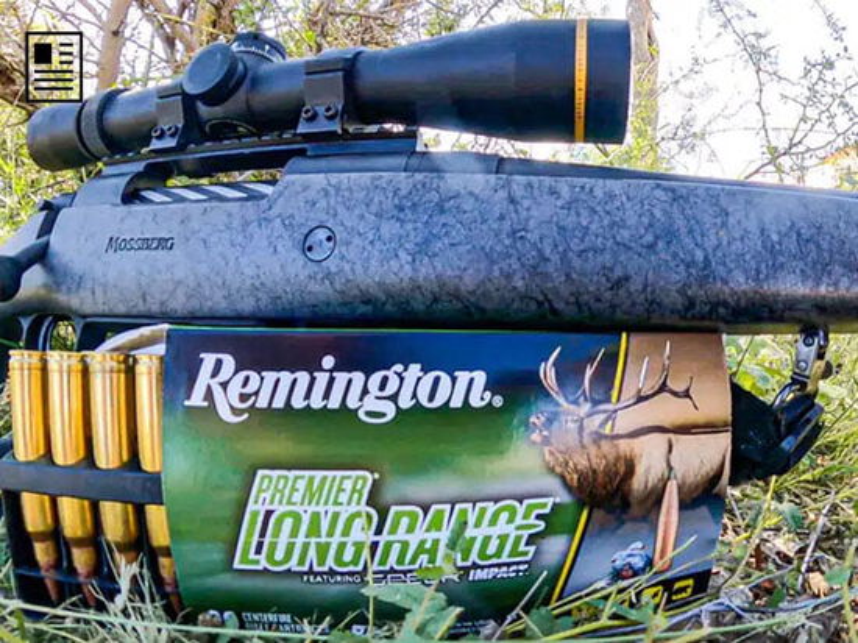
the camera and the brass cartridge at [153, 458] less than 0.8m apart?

yes

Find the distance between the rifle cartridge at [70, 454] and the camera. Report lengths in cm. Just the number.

48.4

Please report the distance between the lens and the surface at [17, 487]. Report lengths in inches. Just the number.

19.3

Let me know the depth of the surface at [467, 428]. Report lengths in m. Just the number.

0.443

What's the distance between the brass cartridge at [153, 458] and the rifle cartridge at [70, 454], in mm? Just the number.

35

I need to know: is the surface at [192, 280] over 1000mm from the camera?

no

